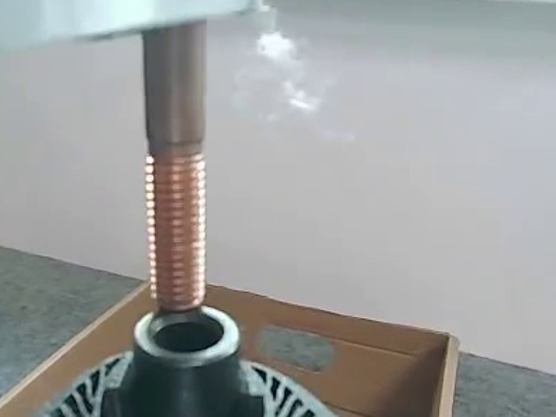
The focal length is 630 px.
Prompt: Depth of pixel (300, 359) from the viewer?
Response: 17.6in

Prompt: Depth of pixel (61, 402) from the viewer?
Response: 4.1in

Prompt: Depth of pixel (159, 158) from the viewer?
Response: 4.0in

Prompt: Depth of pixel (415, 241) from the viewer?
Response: 17.9in

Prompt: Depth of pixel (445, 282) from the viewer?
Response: 18.0in

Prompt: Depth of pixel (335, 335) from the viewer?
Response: 15.3in

